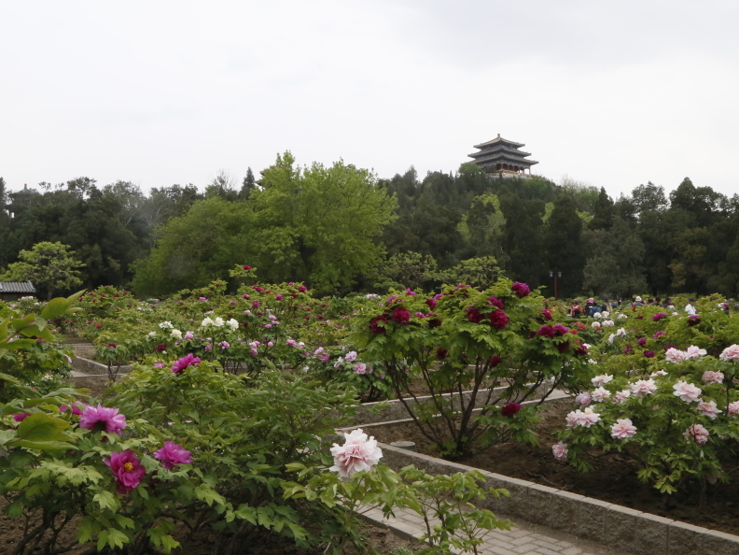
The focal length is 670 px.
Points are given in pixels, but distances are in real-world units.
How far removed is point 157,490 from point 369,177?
34422 millimetres

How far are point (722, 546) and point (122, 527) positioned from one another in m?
3.49

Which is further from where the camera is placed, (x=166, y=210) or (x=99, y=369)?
(x=166, y=210)

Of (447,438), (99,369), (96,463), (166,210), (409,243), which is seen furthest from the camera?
(166,210)

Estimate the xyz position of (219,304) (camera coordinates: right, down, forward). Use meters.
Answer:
(-3.22, 0.57, 14.35)

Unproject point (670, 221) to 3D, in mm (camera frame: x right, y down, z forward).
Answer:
(19510, -3618, 44643)

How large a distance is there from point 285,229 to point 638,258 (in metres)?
23.5

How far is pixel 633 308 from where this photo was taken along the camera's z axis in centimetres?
1445

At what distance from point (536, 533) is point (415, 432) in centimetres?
256

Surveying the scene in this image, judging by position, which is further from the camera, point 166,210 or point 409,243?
point 166,210

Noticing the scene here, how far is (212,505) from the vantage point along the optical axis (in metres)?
2.90

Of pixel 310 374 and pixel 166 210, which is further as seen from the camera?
pixel 166 210

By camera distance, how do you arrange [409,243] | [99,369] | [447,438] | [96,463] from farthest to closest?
[409,243] > [99,369] > [447,438] > [96,463]

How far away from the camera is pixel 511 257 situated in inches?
1812

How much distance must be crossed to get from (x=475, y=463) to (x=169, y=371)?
11.8ft

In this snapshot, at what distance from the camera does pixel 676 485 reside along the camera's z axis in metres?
5.12

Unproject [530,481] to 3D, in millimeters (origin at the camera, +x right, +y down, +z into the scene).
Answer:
(1332, 1691, 5685)

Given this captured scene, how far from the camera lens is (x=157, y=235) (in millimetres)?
49684

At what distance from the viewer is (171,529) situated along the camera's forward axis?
2705 millimetres

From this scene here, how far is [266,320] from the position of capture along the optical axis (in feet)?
32.4

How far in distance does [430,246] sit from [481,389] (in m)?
35.3

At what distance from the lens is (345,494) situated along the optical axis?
2775mm

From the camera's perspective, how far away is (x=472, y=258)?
4277 cm
